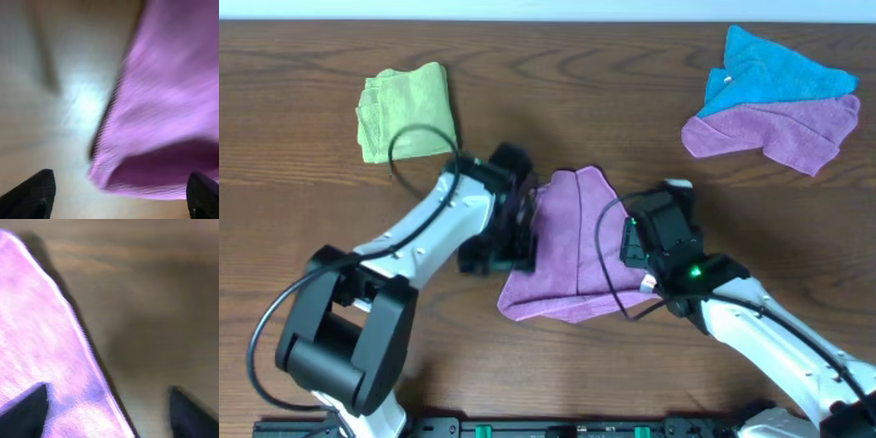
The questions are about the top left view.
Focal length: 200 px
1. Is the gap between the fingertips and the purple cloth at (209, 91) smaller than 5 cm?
no
